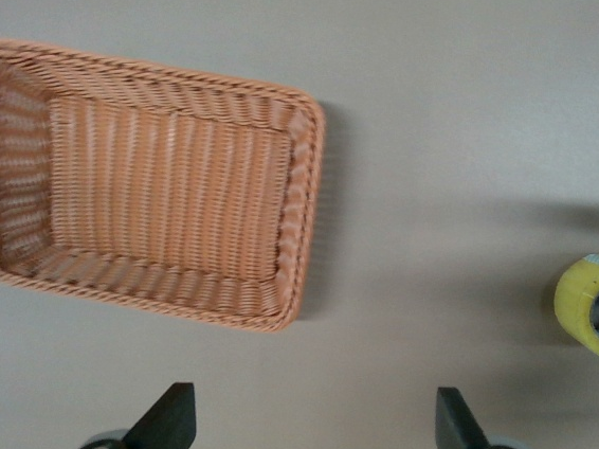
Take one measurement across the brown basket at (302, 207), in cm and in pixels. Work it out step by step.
Actual size ≈ 24.3 cm
Edges: (128, 304), (168, 68)
Size in pixels = sqrt((168 - 128)^2 + (304 - 68)^2) = 239 px
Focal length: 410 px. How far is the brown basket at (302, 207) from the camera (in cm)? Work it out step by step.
Depth = focal length * actual size / size in pixels = 410 * 24.3 / 239 = 41.7 cm
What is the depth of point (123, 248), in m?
0.48
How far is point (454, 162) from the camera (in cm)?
45.0
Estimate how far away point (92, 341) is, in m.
0.51
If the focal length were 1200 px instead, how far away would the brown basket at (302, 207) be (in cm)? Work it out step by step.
Depth = focal length * actual size / size in pixels = 1200 * 24.3 / 239 = 122.0 cm
